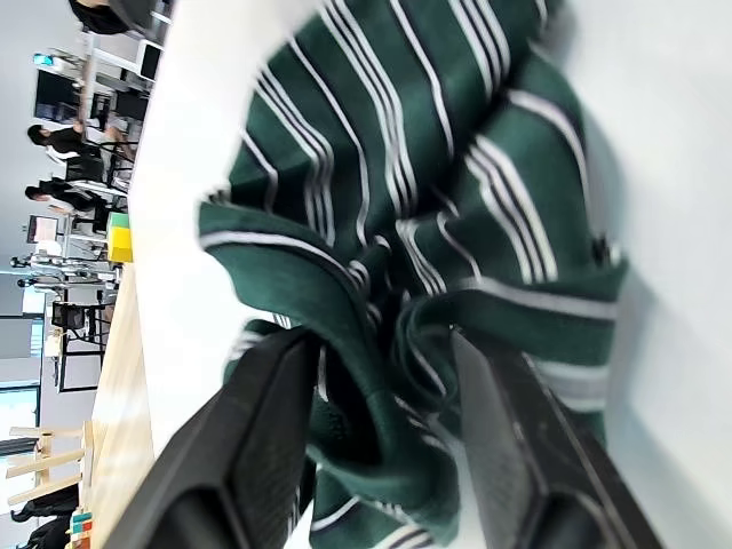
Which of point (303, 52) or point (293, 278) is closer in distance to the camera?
point (293, 278)

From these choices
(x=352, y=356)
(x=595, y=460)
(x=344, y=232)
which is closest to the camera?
(x=595, y=460)

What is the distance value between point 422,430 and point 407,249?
5.9cm

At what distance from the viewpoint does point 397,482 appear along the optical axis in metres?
0.09

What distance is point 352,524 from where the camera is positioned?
109 mm

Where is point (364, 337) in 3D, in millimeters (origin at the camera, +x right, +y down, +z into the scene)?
(-2, 10, 87)

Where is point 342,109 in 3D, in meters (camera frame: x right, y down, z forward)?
(-0.013, -0.079, 0.143)

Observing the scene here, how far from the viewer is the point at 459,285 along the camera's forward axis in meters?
0.11

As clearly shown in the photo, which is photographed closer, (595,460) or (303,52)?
(595,460)

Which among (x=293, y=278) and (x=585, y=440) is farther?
(x=293, y=278)

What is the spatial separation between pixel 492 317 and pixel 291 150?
0.11 meters

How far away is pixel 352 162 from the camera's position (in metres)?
0.14

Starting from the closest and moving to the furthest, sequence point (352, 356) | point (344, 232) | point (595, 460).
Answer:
point (595, 460) → point (352, 356) → point (344, 232)

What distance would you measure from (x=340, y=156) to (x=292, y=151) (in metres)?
0.02

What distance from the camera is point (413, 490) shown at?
0.290 feet

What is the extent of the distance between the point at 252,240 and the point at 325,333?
36 mm

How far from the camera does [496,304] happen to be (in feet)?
0.31

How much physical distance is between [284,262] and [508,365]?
0.201 feet

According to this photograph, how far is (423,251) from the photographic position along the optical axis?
11.3 cm

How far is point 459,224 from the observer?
0.10m

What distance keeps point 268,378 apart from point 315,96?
0.13 metres

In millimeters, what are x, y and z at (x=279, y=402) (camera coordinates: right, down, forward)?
(-19, 20, 69)

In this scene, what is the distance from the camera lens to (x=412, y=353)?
107mm
